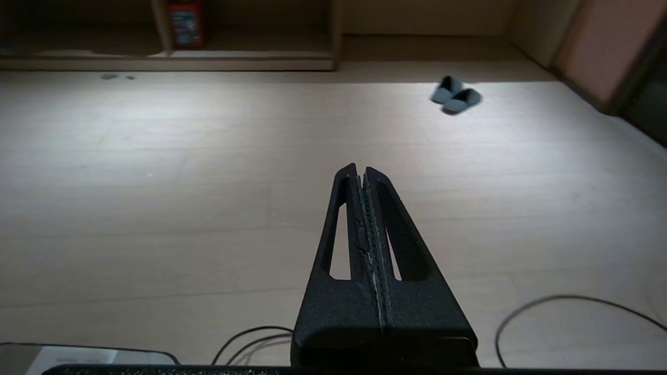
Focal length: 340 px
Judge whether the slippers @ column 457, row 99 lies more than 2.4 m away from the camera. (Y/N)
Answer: N
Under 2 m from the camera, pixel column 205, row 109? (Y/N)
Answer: Y
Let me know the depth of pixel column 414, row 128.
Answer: Approximately 1.40 m.
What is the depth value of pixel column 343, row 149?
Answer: It's 1.26 m away.
